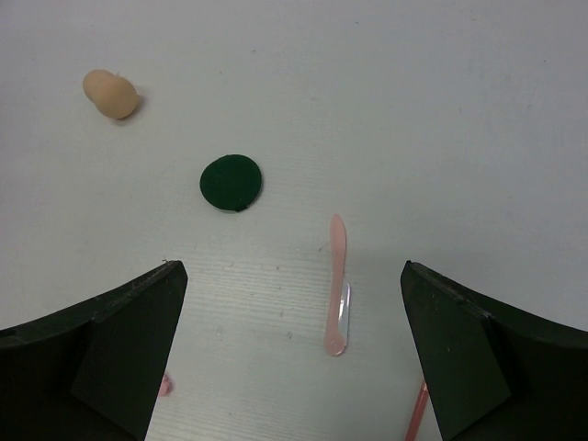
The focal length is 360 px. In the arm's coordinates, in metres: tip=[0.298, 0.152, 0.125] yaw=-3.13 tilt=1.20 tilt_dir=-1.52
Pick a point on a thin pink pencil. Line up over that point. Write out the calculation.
Thin pink pencil: pixel (417, 420)
Spot straight below the gripper: (312, 305)
Offset right in the picture ≈ 0.067 m
Offset up in the picture ≈ -0.076 m
Picture right, in the arm's axes = (cos(yaw), sin(yaw)) = (cos(-3.13), sin(-3.13)) = (-1.000, -0.012)
Picture up, in the arm's axes = (-sin(yaw), cos(yaw)) = (0.012, -1.000)
Move = offset right × picture right + offset up × picture up = 0.067 × (-1.000, -0.012) + (-0.076) × (0.012, -1.000) = (-0.068, 0.075) m
New position = tip + move = (0.298, 0.152) + (-0.068, 0.075) = (0.230, 0.227) m
Distance to move = √((-0.068)² + 0.075²) = 0.101 m
Lined up before moving (within 0.02 m)? 0.101 ≥ 0.02, so no
